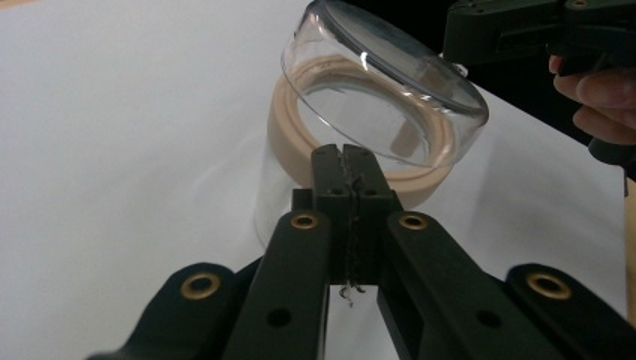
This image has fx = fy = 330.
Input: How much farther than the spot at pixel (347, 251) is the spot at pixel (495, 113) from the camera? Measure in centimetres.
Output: 23.9 cm.
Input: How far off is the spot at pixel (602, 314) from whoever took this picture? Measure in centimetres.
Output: 5.3 cm.
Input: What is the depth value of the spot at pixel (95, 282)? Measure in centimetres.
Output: 15.8 cm.
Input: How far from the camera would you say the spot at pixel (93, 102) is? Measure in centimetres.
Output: 22.4 cm.
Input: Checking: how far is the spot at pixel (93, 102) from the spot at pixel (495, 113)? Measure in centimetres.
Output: 35.3 cm.
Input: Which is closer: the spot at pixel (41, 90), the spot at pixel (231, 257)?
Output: The spot at pixel (231, 257).
